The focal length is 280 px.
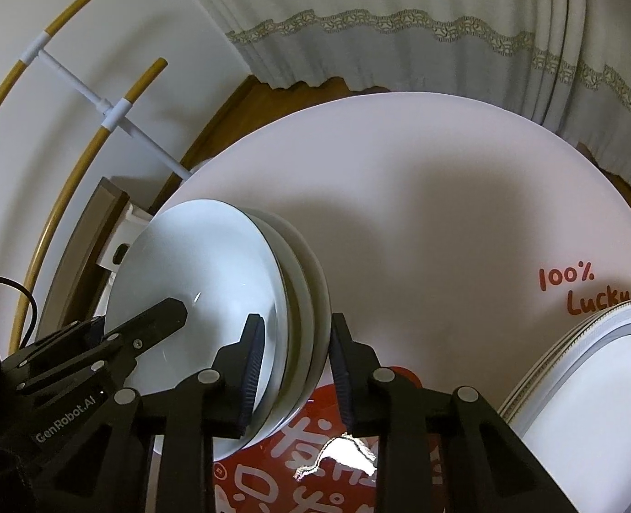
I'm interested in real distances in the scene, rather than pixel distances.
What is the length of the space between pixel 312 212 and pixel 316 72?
123.9cm

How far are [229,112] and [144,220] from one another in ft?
2.74

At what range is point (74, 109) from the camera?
0.71 meters

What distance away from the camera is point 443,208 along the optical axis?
0.17 m

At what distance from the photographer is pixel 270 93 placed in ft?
4.39

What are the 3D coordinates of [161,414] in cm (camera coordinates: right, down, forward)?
(-4.2, 4.5, 6.1)

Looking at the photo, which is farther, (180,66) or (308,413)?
(180,66)

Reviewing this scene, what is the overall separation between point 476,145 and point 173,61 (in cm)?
145.1

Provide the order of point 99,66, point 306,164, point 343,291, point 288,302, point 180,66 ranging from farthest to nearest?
point 180,66 > point 99,66 > point 306,164 > point 343,291 > point 288,302

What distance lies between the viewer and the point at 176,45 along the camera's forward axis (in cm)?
96.0

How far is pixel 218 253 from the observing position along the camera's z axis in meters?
0.14

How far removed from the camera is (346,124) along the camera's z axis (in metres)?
0.21

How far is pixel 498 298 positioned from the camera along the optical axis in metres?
0.14

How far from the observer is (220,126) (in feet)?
4.52

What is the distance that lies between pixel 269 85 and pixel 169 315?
1559mm

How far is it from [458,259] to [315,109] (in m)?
0.17

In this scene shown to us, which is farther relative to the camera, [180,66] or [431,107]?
[180,66]

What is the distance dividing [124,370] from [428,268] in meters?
0.18

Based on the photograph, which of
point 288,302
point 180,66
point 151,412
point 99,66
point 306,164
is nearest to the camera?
point 151,412

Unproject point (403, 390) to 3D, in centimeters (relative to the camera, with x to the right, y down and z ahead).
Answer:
(2.6, 3.8, 7.1)

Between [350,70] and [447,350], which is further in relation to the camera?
[350,70]

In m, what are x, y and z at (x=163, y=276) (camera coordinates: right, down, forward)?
(-0.088, 0.012, 0.147)

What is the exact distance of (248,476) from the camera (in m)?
0.15
